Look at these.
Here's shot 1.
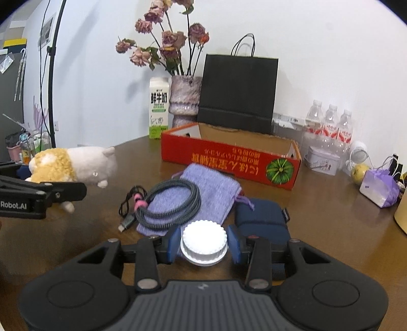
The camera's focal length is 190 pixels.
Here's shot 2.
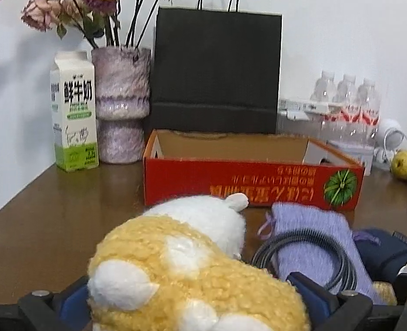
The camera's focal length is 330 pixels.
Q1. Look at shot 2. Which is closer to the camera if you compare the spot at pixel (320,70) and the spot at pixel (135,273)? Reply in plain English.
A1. The spot at pixel (135,273).

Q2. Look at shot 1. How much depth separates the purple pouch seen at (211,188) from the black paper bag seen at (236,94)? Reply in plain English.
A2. About 11.5 in.

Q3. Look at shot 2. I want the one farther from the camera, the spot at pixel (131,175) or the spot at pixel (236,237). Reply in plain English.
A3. The spot at pixel (131,175) lies farther out.

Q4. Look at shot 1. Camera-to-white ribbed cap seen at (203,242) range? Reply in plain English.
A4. 5.0 in, roughly.

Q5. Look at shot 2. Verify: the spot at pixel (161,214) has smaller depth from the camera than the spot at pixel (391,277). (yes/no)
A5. yes

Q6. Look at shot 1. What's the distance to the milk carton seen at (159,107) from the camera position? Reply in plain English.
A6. Looks like 24.9 in.

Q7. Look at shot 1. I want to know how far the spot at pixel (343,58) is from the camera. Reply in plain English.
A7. 17.1 in.

